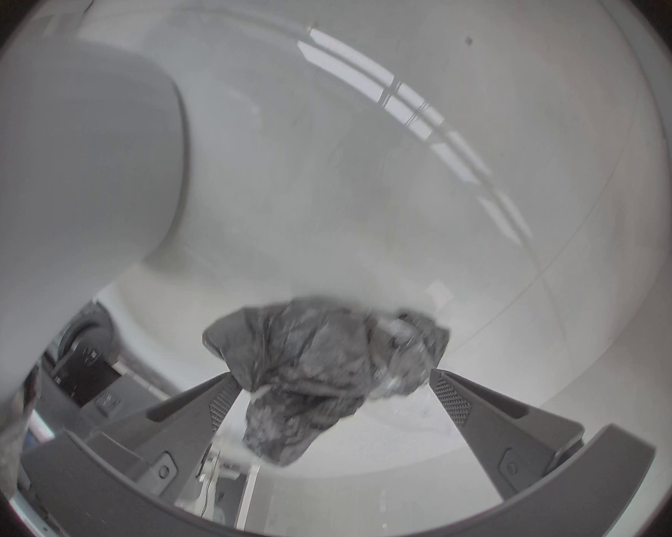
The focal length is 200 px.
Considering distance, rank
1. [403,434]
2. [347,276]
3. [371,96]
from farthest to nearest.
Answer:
1. [403,434]
2. [347,276]
3. [371,96]

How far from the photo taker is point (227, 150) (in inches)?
4.55

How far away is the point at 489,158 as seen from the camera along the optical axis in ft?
0.34

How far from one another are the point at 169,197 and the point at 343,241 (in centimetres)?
13.3

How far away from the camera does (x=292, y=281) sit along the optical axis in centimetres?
16.0

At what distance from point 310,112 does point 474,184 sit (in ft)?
0.38

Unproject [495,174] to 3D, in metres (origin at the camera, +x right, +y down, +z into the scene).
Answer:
(0.111, -0.066, 0.108)

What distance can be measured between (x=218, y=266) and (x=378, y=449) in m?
0.53

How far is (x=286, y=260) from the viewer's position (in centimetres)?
15.2

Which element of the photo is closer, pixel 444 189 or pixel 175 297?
pixel 444 189

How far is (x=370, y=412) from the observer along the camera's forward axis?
25.6cm

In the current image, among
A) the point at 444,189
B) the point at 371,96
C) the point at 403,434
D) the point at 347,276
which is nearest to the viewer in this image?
the point at 371,96

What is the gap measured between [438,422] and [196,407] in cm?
41.0

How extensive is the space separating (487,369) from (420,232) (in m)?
0.22

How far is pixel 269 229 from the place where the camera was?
0.465 ft

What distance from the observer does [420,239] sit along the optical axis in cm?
13.6

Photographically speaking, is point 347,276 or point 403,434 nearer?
point 347,276

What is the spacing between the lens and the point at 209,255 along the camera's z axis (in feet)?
0.51

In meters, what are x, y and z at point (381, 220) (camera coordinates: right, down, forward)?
(0.032, -0.033, 0.133)

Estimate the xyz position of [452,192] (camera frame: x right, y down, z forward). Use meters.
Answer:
(0.079, -0.052, 0.118)

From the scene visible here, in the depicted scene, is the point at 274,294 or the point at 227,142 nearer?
the point at 227,142

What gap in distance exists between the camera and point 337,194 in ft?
0.42

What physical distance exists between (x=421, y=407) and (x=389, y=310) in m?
0.21
